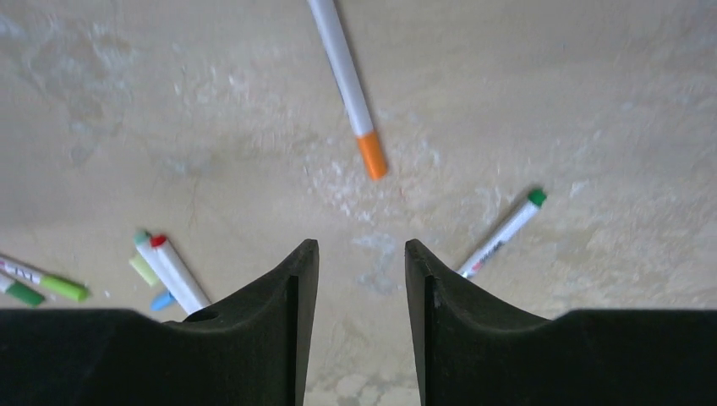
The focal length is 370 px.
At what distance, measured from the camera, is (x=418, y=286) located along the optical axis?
0.108 meters

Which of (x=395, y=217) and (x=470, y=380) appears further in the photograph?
(x=395, y=217)

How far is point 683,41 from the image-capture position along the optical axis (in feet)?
0.577

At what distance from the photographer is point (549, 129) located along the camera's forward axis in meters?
0.207

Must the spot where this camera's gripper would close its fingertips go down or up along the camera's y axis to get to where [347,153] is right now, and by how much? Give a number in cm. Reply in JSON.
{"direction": "up", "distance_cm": 5.1}

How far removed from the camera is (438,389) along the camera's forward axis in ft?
0.271

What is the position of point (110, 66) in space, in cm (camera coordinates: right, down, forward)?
(-16.6, -9.2, 23.5)

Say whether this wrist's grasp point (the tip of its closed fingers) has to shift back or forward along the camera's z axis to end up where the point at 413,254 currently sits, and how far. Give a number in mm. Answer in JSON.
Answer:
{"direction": "back", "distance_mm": 23}

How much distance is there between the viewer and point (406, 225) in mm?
255

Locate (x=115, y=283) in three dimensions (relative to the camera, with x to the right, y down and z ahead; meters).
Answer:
(-0.237, 0.072, 0.342)

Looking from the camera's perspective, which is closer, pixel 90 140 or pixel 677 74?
pixel 677 74

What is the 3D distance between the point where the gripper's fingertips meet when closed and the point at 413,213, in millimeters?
107

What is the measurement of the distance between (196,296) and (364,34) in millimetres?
254

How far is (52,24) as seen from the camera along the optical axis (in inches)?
8.97

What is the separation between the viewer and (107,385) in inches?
1.27

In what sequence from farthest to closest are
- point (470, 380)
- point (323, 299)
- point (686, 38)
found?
point (323, 299), point (686, 38), point (470, 380)

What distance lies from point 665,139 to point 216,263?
32.1 cm

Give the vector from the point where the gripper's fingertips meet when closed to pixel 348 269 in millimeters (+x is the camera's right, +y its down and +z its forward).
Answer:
(-11, 32, 134)

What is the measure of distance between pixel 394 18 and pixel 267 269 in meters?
0.207

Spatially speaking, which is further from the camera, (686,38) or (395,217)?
(395,217)

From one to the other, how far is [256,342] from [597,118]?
213 millimetres

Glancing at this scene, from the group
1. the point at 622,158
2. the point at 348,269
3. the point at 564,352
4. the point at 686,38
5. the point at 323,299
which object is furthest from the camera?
the point at 323,299

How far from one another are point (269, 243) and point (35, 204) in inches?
8.32

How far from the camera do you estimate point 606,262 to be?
24.3cm

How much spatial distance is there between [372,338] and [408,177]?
15.8 cm

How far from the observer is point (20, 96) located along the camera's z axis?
0.258m

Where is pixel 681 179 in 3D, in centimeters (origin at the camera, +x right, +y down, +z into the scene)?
(18.3, -1.6, 20.8)
